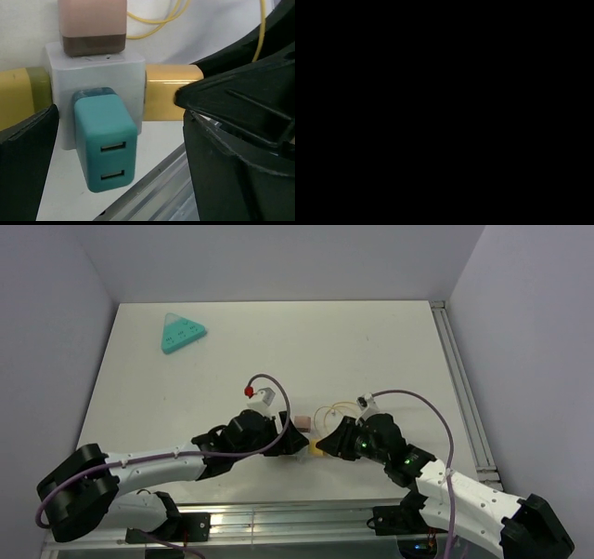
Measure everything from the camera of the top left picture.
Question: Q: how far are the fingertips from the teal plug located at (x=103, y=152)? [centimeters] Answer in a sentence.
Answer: The Euclidean distance from the gripper fingertips to the teal plug located at (x=103, y=152) is 3.6cm.

